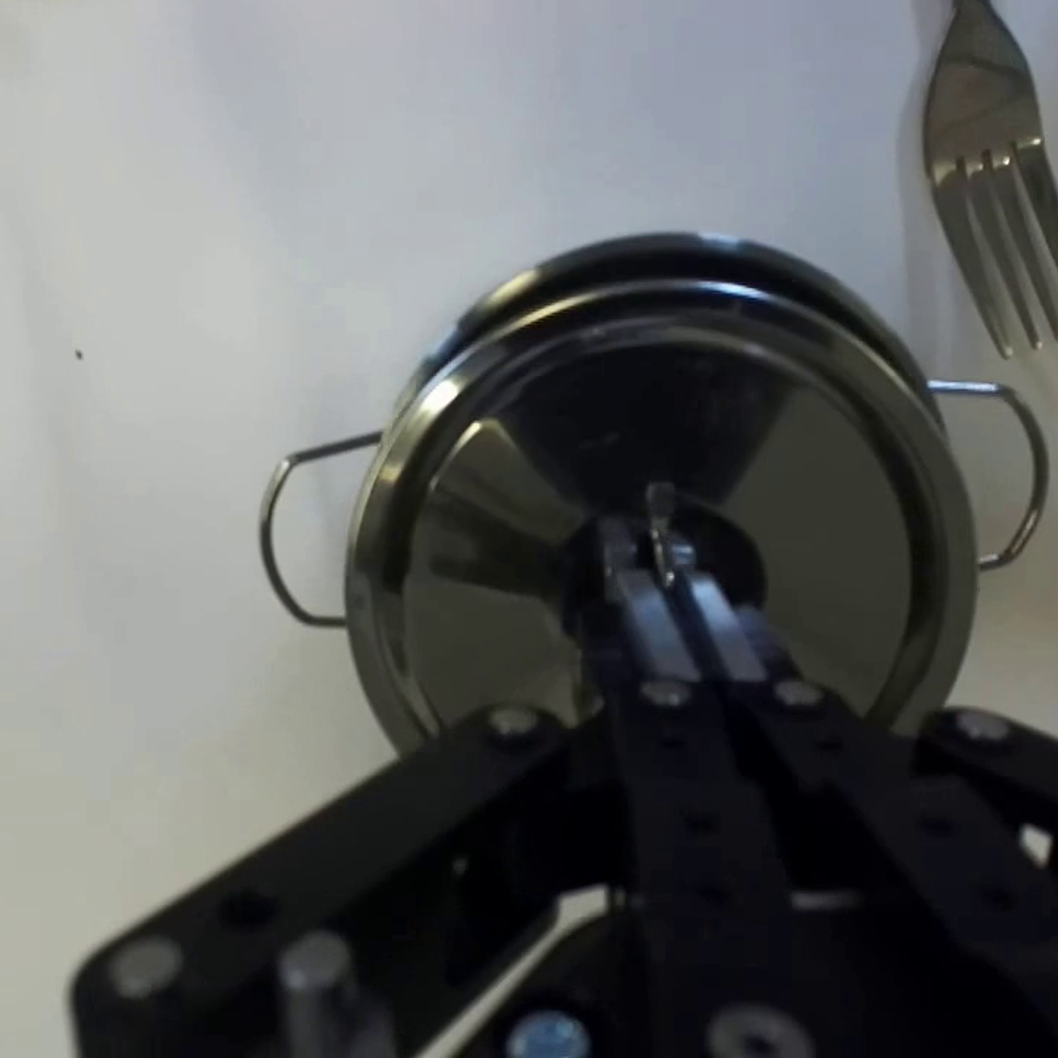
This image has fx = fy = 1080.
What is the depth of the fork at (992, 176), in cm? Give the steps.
Actual span: about 2.4 cm
Endpoints: (931, 193), (1048, 161)
Apparent span = sqrt((1048 - 931)^2 + (193 - 161)^2) = 121 px
Distance from the camera = focal length * actual span / apparent span = 1080 * 2.4 / 121 = 21.4 cm
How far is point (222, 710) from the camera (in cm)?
25.8
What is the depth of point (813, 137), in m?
0.224
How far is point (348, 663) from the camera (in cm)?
25.5
